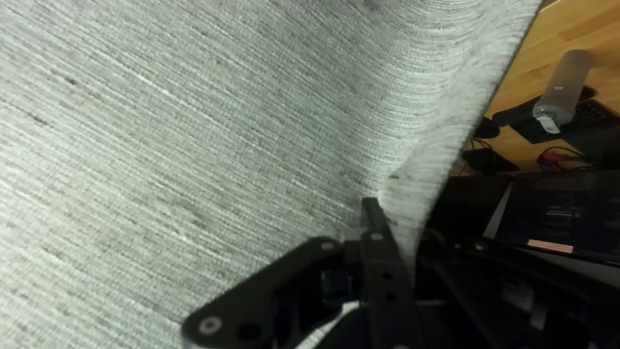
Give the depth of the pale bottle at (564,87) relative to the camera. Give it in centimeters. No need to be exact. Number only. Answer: 97
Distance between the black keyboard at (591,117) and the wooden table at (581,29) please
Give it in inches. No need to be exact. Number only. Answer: 16
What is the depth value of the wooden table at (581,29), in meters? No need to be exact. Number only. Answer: 0.94
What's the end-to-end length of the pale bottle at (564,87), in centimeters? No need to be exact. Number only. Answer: 25
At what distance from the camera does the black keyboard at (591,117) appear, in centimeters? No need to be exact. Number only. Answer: 121
